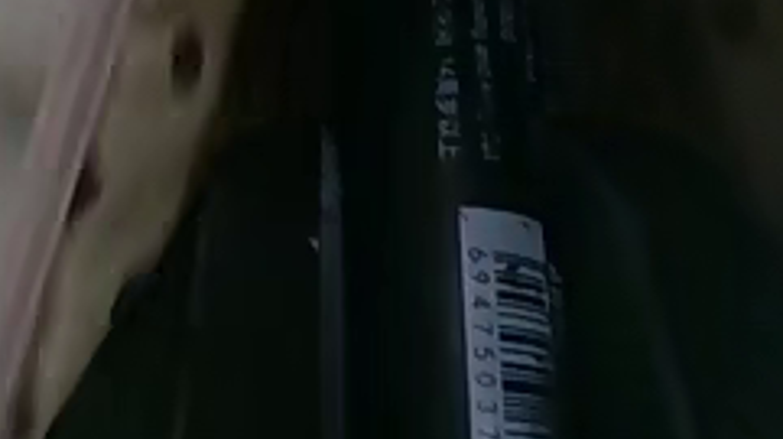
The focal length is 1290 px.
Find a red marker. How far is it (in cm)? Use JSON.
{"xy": [475, 261], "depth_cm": 7.5}
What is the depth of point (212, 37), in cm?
8.1
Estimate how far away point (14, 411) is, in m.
0.07
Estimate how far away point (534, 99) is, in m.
0.09
